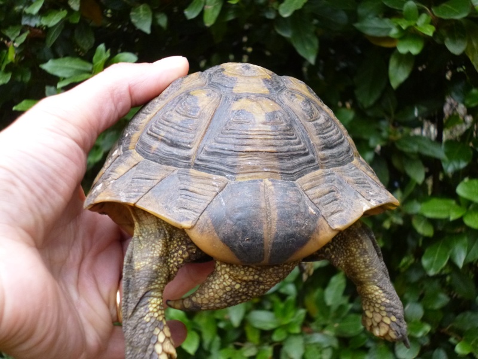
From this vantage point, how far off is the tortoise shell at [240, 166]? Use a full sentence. The tortoise shell at [240, 166] has a depth from the camera of 263 millimetres.
